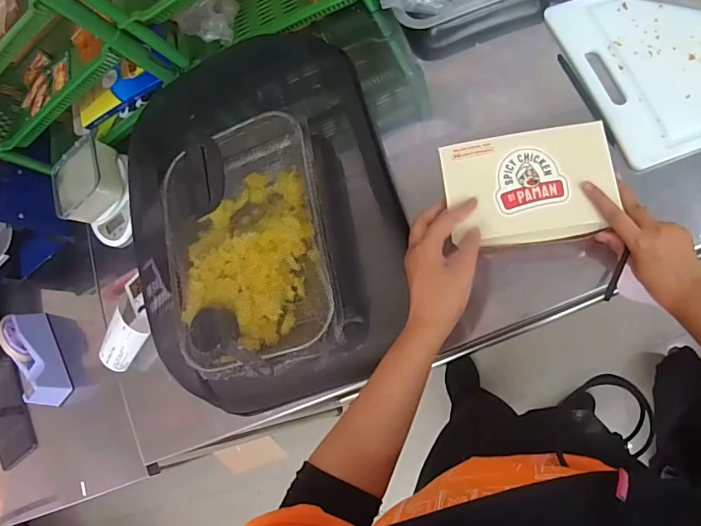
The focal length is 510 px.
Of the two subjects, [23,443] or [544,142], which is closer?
[544,142]

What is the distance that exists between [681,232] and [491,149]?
21.2 cm

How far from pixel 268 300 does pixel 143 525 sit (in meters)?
1.88

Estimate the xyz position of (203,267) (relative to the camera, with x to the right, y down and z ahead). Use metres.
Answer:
(-0.185, 0.003, 0.622)

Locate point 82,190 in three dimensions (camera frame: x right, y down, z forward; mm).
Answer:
(-408, -119, 694)

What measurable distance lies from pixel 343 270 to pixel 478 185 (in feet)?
0.76

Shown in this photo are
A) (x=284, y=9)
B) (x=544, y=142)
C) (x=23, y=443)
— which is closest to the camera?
(x=544, y=142)

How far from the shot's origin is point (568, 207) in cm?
47.1

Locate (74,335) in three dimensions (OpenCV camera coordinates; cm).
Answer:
(-52.9, 11.9, 85.9)

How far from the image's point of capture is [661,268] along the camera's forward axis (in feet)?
1.37

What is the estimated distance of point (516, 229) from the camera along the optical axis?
0.48 metres

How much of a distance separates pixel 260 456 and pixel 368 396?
0.96 meters

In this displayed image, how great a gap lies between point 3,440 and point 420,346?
0.92 metres

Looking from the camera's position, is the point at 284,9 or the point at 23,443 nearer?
the point at 284,9

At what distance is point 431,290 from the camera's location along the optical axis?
457mm

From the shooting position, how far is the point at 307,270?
1.985 feet

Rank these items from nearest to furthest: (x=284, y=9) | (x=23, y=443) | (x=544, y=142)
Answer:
(x=544, y=142) → (x=284, y=9) → (x=23, y=443)

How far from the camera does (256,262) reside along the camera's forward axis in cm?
60.0

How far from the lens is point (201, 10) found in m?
0.64

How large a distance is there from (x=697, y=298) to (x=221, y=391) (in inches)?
22.27

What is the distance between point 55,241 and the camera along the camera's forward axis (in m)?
0.81

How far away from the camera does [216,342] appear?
1.917 feet
